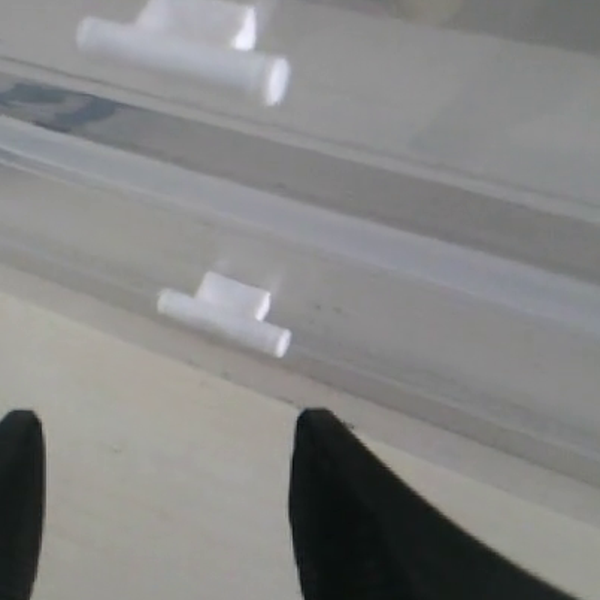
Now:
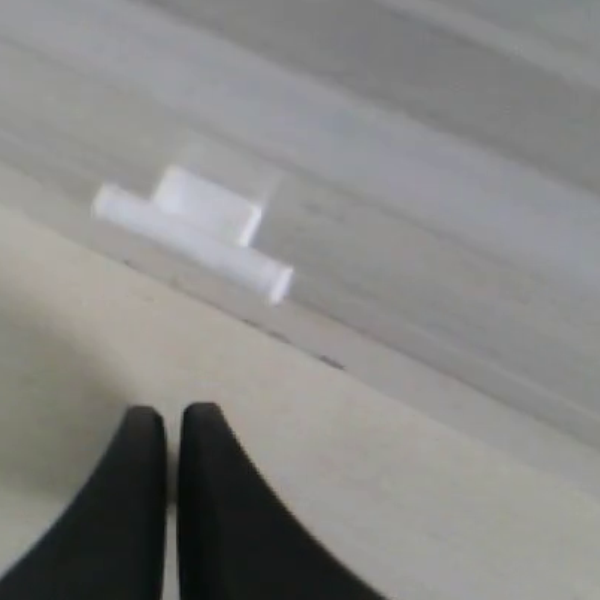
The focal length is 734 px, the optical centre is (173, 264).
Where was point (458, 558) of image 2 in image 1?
hidden
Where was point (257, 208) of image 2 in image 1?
[267, 292]
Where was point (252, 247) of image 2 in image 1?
[265, 320]
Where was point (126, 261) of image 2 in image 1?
[188, 361]
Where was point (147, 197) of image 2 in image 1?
[191, 295]
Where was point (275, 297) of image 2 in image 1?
[279, 350]
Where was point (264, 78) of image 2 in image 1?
[238, 195]
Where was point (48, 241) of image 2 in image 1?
[132, 350]
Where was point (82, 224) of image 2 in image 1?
[156, 337]
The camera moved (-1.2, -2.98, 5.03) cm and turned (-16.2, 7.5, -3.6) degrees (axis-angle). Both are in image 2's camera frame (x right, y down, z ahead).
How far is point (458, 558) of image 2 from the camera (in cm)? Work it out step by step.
In image 1: hidden, so can't triangulate
Depth by eye: about 12.8 cm
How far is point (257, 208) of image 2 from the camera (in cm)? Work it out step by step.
In image 1: (267, 292)
Lens distortion: small
Corrected for the turn = (267, 292) rotated by (16.2, -7.5, 3.6) degrees = (176, 84)
Shift in y = 84 - 208 = -124 px
Pixels from centre = 84 - 264 = -180 px
Depth = (focal length * move down - pixels from centre * move ahead) / shift = (734 * (-2.98) - (-180) * 5.03) / (-124) = (-2187.32 - (-905.4)) / (-124) = -1281.92 / (-124) = 10.3 cm
